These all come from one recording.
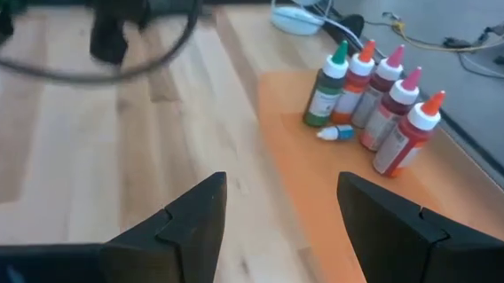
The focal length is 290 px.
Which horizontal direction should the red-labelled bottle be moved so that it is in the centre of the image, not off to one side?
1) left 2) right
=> 1
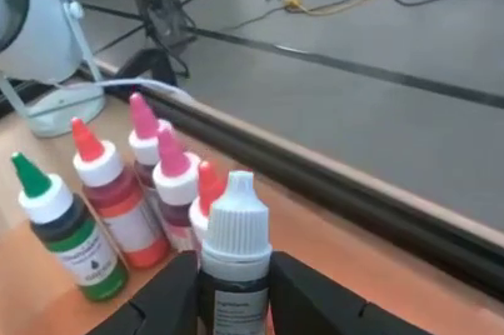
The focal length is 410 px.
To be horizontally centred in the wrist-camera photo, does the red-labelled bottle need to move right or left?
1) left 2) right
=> 2
